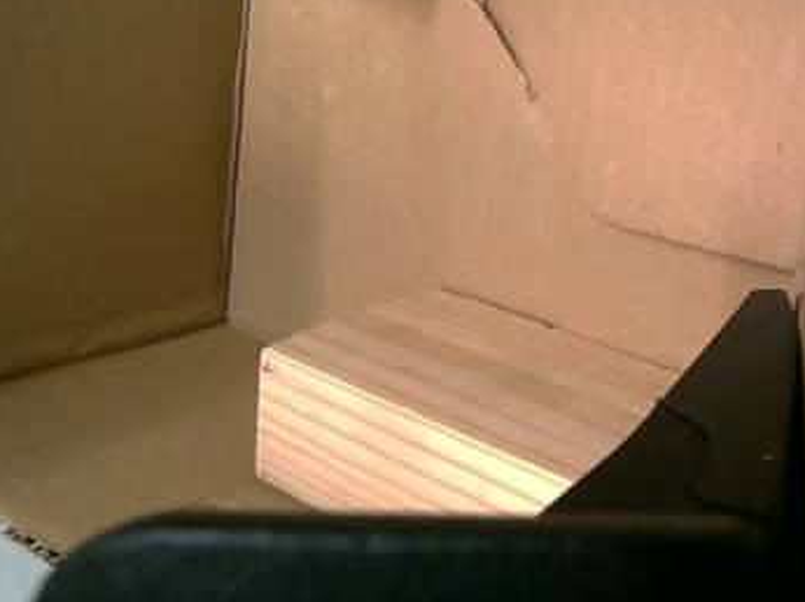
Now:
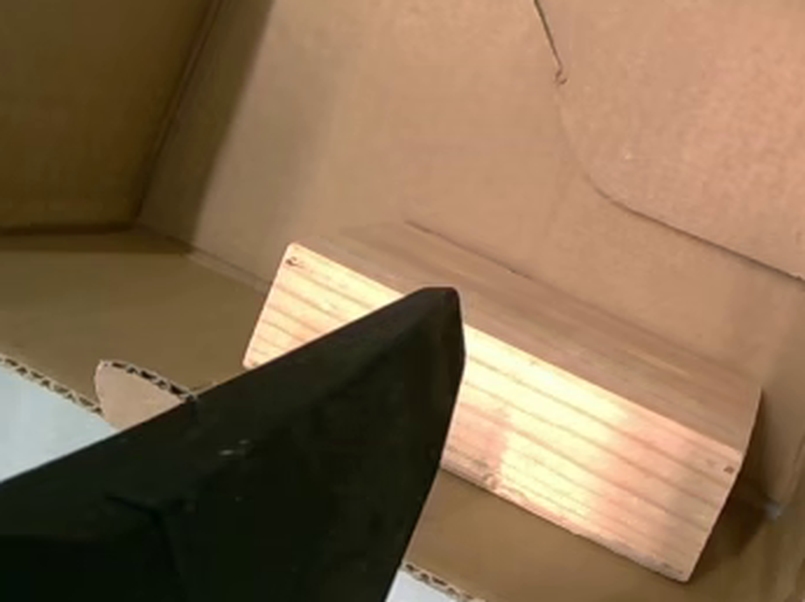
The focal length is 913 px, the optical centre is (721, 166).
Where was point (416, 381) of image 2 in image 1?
on the gripper
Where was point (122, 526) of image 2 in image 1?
on the gripper
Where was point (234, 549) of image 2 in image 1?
on the gripper
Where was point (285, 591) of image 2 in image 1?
on the gripper
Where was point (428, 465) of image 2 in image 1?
on the gripper
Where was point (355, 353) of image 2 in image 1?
on the gripper
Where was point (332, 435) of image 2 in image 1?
on the gripper
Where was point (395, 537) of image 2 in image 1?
on the gripper
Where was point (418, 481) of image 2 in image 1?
on the gripper
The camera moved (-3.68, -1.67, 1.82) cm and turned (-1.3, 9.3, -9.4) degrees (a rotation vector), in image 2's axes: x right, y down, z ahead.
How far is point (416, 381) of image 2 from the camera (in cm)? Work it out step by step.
In image 1: it moves with the camera, so can't triangulate
Depth: about 9.3 cm
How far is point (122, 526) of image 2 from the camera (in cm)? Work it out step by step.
In image 1: it moves with the camera, so can't triangulate
Depth: about 5.5 cm
